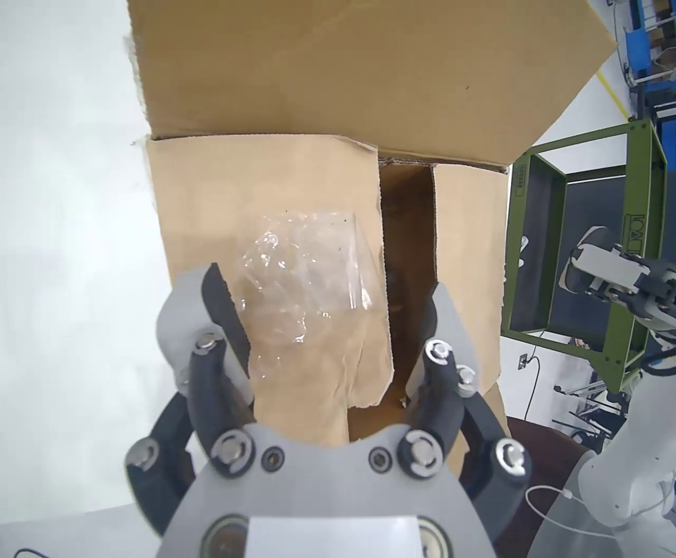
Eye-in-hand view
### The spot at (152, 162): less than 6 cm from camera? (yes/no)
No.

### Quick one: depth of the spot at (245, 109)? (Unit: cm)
12.1 cm.

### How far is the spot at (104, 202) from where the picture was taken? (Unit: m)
0.228 m.

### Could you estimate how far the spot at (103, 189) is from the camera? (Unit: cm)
22.7 cm.

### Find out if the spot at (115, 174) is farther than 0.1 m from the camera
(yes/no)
Yes.

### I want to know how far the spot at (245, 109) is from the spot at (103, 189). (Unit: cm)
20.3 cm.

